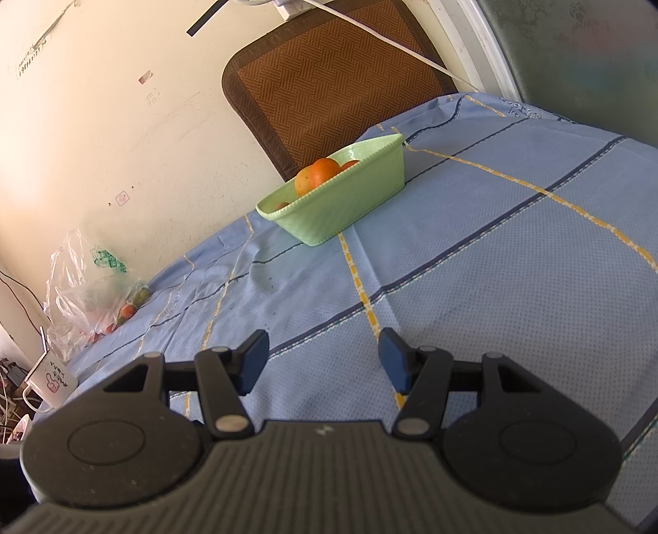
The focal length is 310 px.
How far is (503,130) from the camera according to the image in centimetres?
31.5

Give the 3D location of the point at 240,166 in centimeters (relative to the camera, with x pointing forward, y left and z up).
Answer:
(55.6, 15.9, 19.1)

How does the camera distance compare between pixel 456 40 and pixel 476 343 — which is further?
pixel 456 40

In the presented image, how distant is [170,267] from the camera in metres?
0.616

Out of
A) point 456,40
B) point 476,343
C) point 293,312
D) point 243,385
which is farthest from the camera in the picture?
point 456,40

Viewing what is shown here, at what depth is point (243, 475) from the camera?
0.136 ft

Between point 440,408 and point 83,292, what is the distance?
2.339ft

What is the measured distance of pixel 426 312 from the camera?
0.541 feet

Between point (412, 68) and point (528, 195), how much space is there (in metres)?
0.426

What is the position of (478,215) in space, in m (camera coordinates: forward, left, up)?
(0.205, -0.115, 0.037)

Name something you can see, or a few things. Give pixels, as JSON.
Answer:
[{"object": "white mug", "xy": [52, 382]}]

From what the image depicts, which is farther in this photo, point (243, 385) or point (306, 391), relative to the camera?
point (306, 391)

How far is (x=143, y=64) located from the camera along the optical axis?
433 mm

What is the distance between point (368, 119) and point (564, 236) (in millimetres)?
454

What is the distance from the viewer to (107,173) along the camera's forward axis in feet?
1.725

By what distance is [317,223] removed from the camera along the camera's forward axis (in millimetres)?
299

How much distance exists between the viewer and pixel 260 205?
412 mm

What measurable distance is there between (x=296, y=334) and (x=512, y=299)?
0.142m
